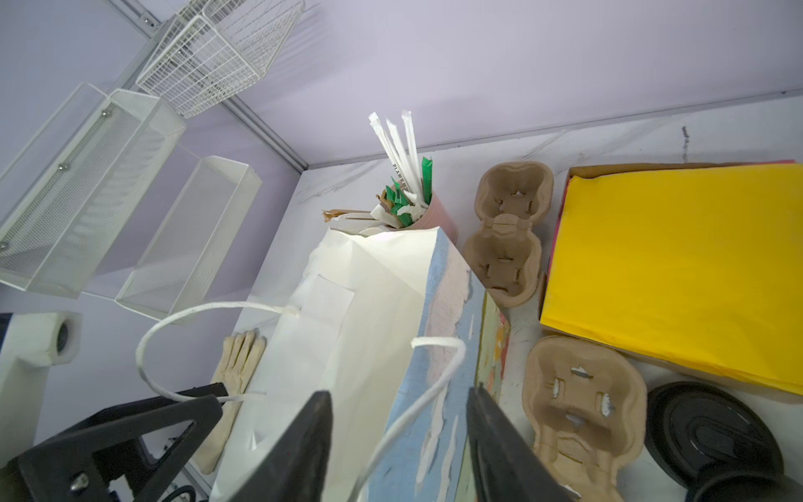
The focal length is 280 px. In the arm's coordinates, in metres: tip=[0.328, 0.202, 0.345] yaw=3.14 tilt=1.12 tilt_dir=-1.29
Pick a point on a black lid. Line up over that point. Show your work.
Black lid: at (707, 431)
Where the gripper would land: (532, 426)
Error right in the picture ≈ 0.147 m
Error up in the picture ≈ -0.008 m
Picture right, in the arm's axes = (cos(yaw), sin(yaw)) = (cos(3.14), sin(3.14)) = (-1.000, 0.002)
Picture up, in the arm's axes = (-sin(yaw), cos(yaw)) = (-0.002, -1.000)
Move = error right × picture right + error up × picture up = 0.147 × (-1.000, 0.002) + (-0.008) × (-0.002, -1.000) = (-0.147, 0.008) m
Target = tip + move = (0.328, 0.202) + (-0.147, 0.008) = (0.181, 0.210) m
Distance to move = √((-0.147)² + 0.008²) = 0.147 m
Lined up already (within 0.02 m)? 0.147 ≥ 0.02, so no
